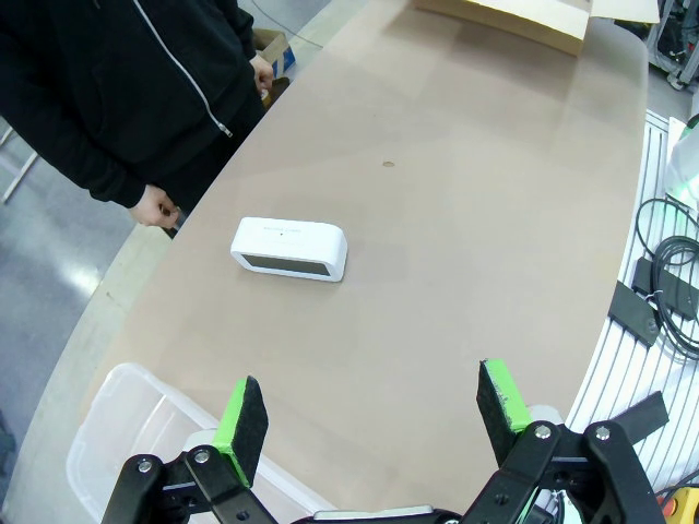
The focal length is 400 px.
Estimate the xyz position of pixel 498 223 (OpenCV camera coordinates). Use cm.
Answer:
(19.8, -5.7, 49.4)

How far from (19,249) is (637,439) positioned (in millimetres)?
2912

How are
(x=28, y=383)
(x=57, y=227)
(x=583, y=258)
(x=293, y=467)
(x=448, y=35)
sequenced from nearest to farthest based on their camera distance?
(x=293, y=467), (x=583, y=258), (x=448, y=35), (x=28, y=383), (x=57, y=227)

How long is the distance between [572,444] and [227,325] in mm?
471

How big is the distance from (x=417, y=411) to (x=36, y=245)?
95.04 inches

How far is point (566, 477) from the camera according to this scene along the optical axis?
0.295ft

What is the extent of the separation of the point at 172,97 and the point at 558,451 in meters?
0.681

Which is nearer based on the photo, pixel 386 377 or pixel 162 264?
pixel 386 377

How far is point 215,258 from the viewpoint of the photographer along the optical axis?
0.545 m

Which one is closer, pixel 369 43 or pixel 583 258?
pixel 583 258

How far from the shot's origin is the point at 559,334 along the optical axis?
0.430m

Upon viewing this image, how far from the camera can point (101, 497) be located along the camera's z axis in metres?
0.371

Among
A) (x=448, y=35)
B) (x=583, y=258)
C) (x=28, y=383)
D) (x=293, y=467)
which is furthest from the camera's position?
(x=28, y=383)

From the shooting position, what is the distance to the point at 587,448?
8.6 centimetres

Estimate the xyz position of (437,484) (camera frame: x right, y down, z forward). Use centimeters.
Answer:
(10.2, 24.8, 39.6)

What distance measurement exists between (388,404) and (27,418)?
2.096 metres

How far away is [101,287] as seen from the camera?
1637 millimetres

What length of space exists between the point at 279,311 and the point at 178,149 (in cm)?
37.7

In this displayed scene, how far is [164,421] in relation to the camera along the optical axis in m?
0.470

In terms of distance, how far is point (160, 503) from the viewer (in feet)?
0.283

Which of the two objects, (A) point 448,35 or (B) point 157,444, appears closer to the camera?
(B) point 157,444

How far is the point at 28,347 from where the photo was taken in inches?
62.92

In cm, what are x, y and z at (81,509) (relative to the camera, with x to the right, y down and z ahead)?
(-120.9, 110.0, 124.5)
